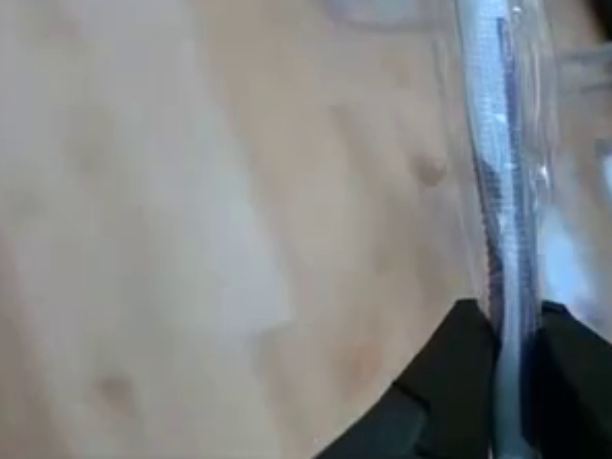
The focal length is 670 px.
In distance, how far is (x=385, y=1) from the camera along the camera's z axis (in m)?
0.321

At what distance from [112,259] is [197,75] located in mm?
83

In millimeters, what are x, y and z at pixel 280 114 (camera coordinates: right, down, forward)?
(-10, -50, 300)

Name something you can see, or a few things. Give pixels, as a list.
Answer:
- clear-wrapped toothbrush (488, 110)

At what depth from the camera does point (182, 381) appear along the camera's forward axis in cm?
26.7

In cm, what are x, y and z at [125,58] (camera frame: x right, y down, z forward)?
(-7.0, -6.8, 28.6)

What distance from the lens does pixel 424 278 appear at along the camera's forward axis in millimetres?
302

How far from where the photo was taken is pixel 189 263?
277 mm

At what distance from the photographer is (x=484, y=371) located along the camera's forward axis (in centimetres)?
7.7

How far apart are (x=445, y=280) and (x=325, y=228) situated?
0.199ft

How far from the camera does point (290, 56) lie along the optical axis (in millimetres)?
306

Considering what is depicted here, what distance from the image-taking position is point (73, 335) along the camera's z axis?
0.856ft

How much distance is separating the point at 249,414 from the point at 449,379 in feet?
0.678

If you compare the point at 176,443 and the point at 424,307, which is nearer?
the point at 176,443

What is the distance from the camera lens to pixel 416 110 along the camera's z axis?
31.8 centimetres

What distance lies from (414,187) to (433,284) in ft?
0.151

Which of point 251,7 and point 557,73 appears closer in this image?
point 251,7

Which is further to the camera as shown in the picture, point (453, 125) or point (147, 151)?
point (453, 125)
